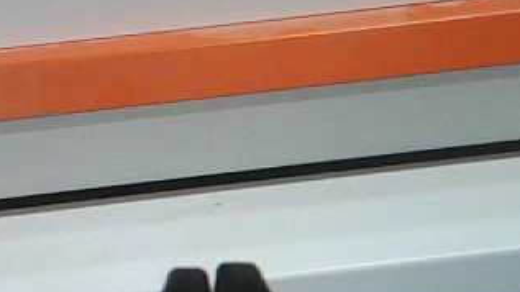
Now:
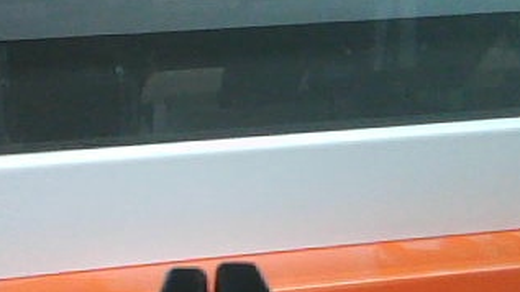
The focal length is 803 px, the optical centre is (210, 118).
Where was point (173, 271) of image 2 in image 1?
on the gripper
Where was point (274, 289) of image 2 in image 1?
[328, 30]
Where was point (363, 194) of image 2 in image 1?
out of view
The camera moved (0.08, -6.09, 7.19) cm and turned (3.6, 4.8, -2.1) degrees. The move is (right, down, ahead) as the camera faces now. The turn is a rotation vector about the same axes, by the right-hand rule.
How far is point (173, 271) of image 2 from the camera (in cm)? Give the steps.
In image 1: it moves with the camera, so can't triangulate
Estimated depth ≈ 11.2 cm
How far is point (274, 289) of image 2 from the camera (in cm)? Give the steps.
In image 1: (328, 30)
Lens distortion: small
Corrected for the turn = (328, 30) rotated by (-3.6, -4.8, 2.1) degrees = (262, 84)
Disparity in y = 84 - 289 = -205 px
Pixels from centre = 84 - 118 = -34 px
Depth = (focal length * move down - pixels from centre * move ahead) / disparity = (803 * (-6.09) - (-34) * 7.19) / (-205) = (-4890.27 - (-244.46)) / (-205) = -4645.81 / (-205) = 22.7 cm
